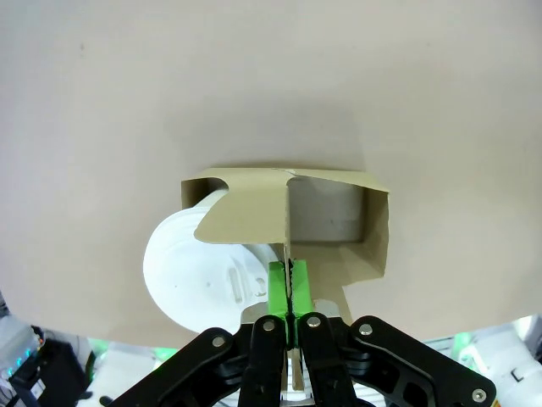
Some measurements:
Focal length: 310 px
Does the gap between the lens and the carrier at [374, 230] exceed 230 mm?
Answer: yes
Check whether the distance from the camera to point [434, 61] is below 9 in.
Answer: no
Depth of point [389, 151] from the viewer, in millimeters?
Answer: 323
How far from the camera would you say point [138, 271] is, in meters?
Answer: 0.380
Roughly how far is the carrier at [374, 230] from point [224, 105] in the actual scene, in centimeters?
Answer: 21.0
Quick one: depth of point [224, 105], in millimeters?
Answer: 319
